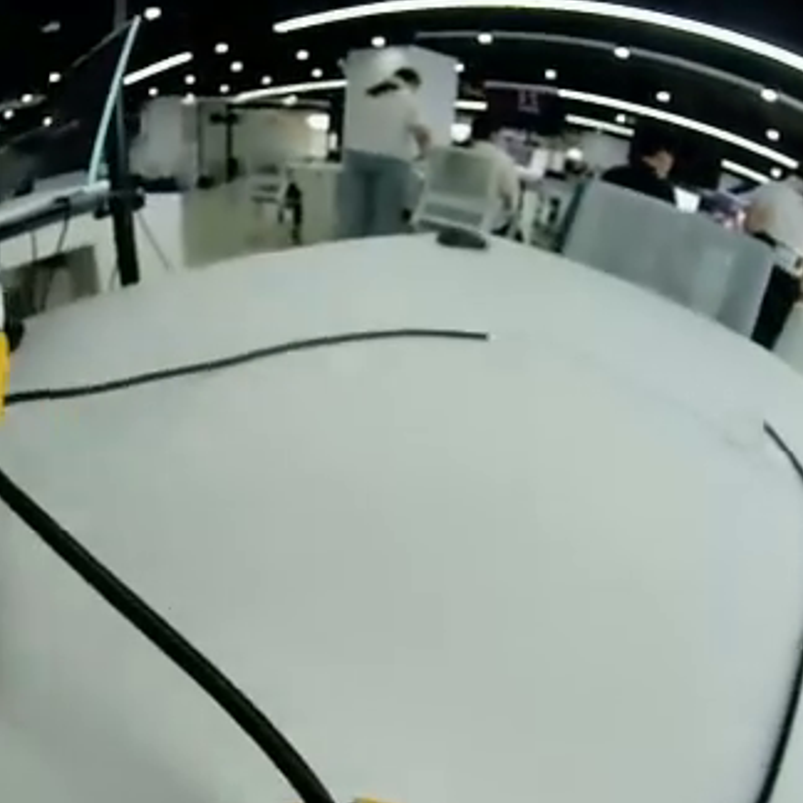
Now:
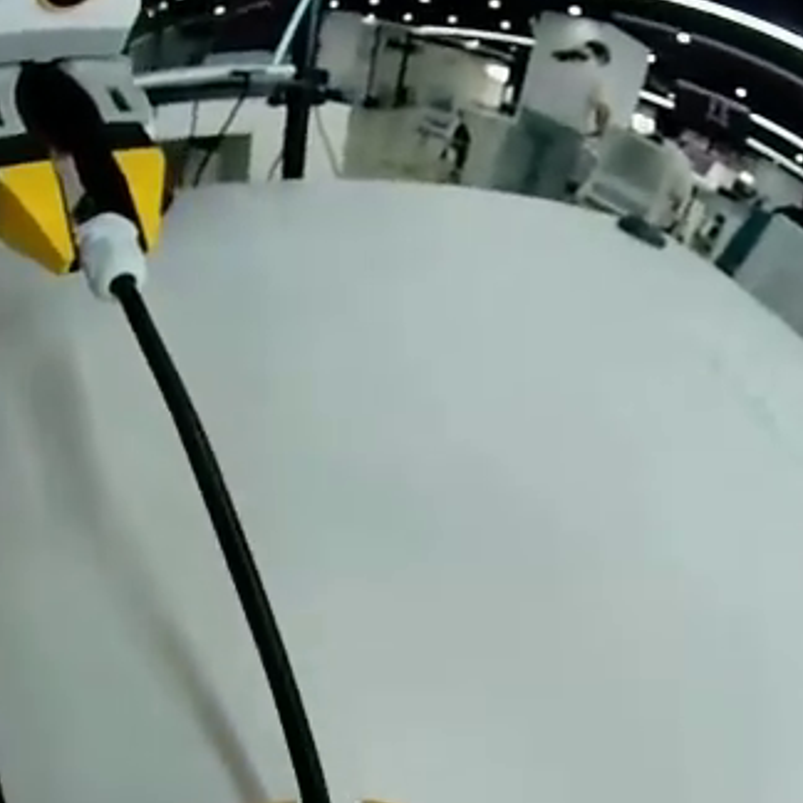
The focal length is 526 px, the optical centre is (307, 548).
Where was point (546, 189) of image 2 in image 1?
[382, 224]
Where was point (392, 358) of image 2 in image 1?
[230, 430]
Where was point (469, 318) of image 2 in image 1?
[296, 375]
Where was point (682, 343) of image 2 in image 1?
[509, 333]
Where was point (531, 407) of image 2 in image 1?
[358, 436]
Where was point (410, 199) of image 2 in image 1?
[245, 274]
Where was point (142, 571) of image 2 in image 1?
[54, 651]
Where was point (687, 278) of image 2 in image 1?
[515, 271]
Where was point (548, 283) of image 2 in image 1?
[371, 320]
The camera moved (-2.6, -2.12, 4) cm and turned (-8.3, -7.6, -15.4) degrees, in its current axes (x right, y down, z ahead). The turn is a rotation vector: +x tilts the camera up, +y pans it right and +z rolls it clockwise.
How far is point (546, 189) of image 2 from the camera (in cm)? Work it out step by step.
Same point in image 1: (382, 224)
Lens distortion: too large to triangulate
Depth by eye ≈ 247.1 cm
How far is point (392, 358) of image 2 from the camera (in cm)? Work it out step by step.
Same point in image 1: (230, 430)
Lens distortion: too large to triangulate
Depth by eye ≈ 27.8 cm
